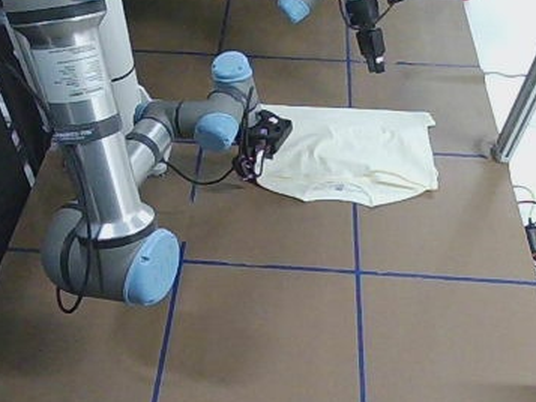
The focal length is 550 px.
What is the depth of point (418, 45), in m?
1.75
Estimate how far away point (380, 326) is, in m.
1.16
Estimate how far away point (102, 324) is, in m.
1.16
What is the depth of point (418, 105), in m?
1.57
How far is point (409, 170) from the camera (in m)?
1.41
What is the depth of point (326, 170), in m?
1.41
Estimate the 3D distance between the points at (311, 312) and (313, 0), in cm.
80.2
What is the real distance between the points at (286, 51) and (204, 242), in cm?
78.7
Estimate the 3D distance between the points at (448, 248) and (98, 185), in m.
0.85
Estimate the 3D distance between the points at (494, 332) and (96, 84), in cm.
90.5
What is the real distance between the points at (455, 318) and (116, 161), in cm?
78.2
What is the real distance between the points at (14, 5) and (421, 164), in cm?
104.9
